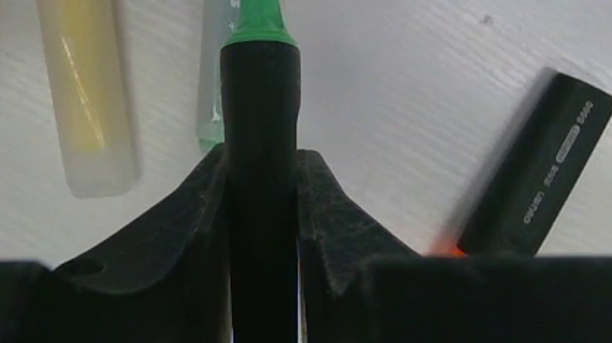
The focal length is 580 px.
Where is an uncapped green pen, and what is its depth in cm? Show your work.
Pixel: (263, 249)
Edges: (228, 183), (297, 183)
Size in the image = 297 − 228 = 69 px
Actual size ≈ 1.5 cm
Depth = focal length × actual size ÷ size in the image = 580 × 1.5 ÷ 69 = 12.6 cm
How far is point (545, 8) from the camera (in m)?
0.198
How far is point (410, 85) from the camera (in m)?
0.203
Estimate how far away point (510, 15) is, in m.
0.198
